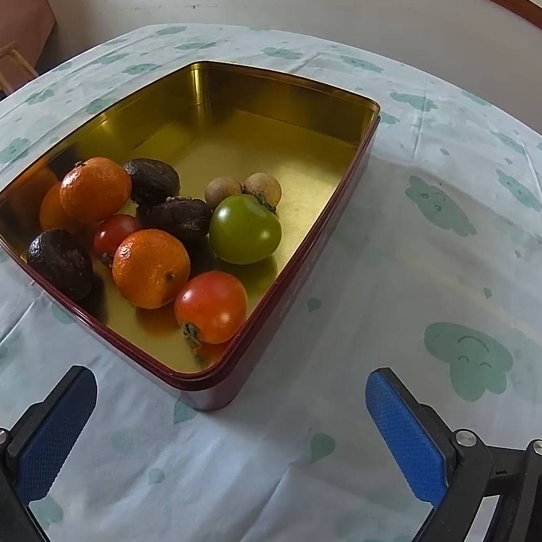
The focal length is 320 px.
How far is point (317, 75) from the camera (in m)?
0.340
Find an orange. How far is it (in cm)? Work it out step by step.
Location: (151, 264)
Endpoints: (127, 299), (172, 237)
Size in pixels = √((172 − 127)² + (299 − 237)²) = 77 px
Actual size ≈ 3.7 cm
Depth = focal length × actual size / size in pixels = 320 × 3.7 / 77 = 15.4 cm
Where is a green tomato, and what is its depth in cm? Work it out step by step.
Location: (244, 234)
Endpoints: (215, 209), (269, 255)
Size in pixels = √((269 − 215)² + (255 − 209)²) = 71 px
Actual size ≈ 3.7 cm
Depth = focal length × actual size / size in pixels = 320 × 3.7 / 71 = 16.7 cm
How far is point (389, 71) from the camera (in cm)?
36.6
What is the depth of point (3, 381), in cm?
14.2
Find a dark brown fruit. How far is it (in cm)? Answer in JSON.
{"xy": [56, 257], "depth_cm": 14.4}
